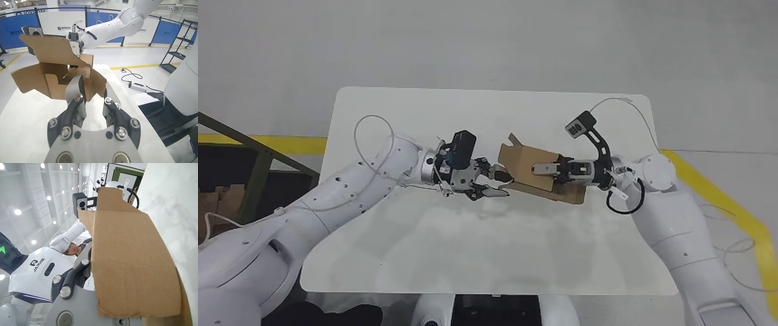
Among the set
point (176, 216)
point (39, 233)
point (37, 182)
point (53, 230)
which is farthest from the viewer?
point (53, 230)

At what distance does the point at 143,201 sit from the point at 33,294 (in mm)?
715

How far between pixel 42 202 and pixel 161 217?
5.43m

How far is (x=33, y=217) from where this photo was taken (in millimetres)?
3908

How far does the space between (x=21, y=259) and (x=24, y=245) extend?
4.76 metres

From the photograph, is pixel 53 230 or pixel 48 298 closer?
pixel 48 298

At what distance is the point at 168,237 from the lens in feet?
0.74

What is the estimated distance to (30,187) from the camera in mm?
3232

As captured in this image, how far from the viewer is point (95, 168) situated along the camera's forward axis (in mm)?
5355

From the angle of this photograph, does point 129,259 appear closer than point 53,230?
Yes

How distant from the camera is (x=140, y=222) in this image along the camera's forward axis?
0.09 m

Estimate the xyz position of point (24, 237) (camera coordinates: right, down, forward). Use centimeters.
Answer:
(-383.3, -13.5, 369.5)

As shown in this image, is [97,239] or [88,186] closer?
[97,239]

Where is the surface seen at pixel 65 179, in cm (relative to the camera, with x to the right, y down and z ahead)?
(-222.4, -437.8, 500.0)

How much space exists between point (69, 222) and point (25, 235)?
329.8 centimetres

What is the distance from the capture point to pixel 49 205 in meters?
4.57

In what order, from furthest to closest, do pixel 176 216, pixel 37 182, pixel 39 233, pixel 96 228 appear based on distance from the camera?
1. pixel 39 233
2. pixel 37 182
3. pixel 176 216
4. pixel 96 228

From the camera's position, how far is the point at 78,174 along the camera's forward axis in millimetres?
5982

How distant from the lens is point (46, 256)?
1.264ft

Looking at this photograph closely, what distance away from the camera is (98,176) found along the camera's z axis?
5.45 meters

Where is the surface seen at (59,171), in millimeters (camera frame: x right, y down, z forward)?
(-2380, -4371, 4307)

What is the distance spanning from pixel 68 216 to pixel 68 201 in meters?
1.15

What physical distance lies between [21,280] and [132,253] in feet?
1.50
